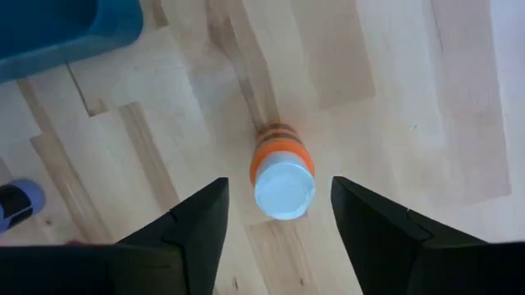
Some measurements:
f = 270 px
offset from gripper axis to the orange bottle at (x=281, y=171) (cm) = left: 0.1, then up: 0.5
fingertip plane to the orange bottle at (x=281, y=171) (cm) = 0.9
